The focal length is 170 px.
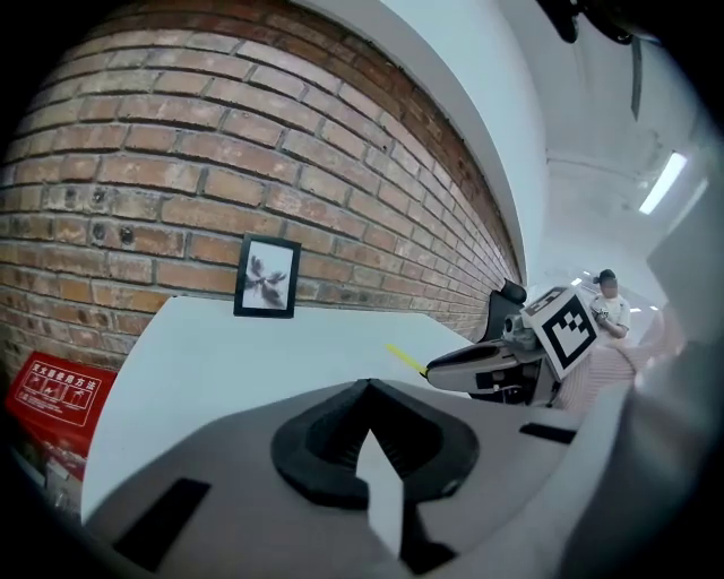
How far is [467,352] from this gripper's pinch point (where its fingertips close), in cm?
16.8

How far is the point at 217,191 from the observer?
21.8cm

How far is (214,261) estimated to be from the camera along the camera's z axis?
10.10 inches

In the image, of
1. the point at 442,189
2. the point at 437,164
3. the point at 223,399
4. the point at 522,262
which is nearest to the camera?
the point at 223,399

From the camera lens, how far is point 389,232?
0.459 m

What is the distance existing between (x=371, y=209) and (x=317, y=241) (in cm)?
16.0

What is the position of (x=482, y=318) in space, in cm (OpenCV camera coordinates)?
(111.0, 24.8, 140.3)

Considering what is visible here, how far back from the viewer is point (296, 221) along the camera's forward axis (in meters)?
0.319

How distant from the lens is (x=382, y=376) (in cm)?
26.1

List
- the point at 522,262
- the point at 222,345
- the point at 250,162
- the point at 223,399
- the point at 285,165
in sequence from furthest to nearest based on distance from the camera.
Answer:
1. the point at 522,262
2. the point at 285,165
3. the point at 250,162
4. the point at 222,345
5. the point at 223,399

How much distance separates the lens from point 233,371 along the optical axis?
0.542 feet

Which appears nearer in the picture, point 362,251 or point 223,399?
point 223,399

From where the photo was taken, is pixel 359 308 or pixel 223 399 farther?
pixel 359 308

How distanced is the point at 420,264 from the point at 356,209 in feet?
1.026

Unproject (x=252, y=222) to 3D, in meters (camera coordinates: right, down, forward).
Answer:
(-0.207, -0.131, 0.273)

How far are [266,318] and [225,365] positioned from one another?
0.439 ft

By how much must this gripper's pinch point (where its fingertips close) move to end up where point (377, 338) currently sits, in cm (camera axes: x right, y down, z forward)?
(2.2, 5.2, 26.3)

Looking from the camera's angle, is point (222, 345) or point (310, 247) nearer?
point (222, 345)

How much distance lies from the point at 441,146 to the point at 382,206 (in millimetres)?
339

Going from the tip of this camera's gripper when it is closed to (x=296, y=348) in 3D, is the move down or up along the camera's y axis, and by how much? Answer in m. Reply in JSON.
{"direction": "down", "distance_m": 0.037}

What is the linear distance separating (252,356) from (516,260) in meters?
2.288

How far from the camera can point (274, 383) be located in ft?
0.579

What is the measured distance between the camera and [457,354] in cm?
21.1

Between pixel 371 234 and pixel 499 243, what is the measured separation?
115.0 centimetres

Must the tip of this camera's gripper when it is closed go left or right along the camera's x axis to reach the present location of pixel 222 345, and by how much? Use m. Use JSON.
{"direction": "left", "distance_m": 0.204}

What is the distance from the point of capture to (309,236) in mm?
346

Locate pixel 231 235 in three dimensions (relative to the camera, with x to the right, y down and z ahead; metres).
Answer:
(-0.244, -0.104, 0.260)
